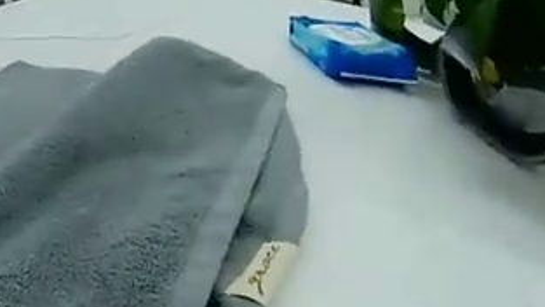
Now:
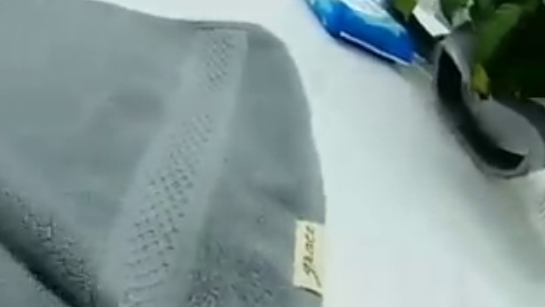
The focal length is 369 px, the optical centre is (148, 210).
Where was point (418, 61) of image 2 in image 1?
[424, 75]
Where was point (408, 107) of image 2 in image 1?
[429, 127]
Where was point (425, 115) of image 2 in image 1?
[449, 131]
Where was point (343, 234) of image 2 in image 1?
[399, 289]
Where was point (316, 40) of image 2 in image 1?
[321, 89]
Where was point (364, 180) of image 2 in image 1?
[407, 222]
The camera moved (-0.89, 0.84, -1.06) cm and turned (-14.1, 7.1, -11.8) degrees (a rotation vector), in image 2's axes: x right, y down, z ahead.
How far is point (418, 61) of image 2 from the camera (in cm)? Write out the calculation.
Match in image 1: (424, 75)
Lens distortion: too large to triangulate
Estimated depth ~ 36.3 cm
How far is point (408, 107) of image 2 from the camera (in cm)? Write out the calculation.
Match in image 1: (429, 127)
Lens distortion: too large to triangulate
Estimated depth ~ 27.3 cm
